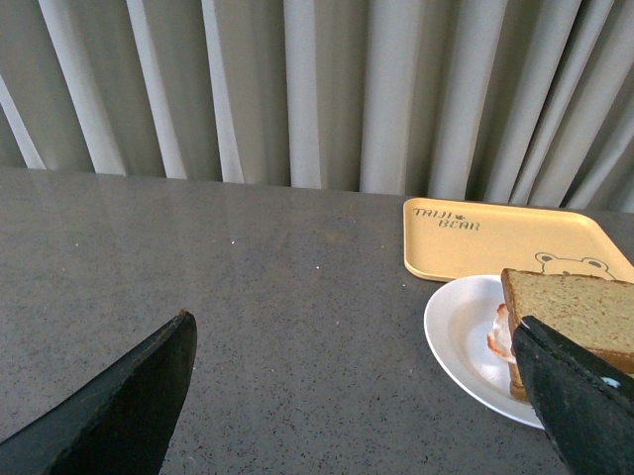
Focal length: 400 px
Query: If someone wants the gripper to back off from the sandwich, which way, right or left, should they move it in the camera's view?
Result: Left.
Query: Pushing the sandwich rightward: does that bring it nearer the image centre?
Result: No.
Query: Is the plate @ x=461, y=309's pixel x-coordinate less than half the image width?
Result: No.
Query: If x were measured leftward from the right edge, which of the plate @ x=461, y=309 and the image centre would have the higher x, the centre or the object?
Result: The centre.
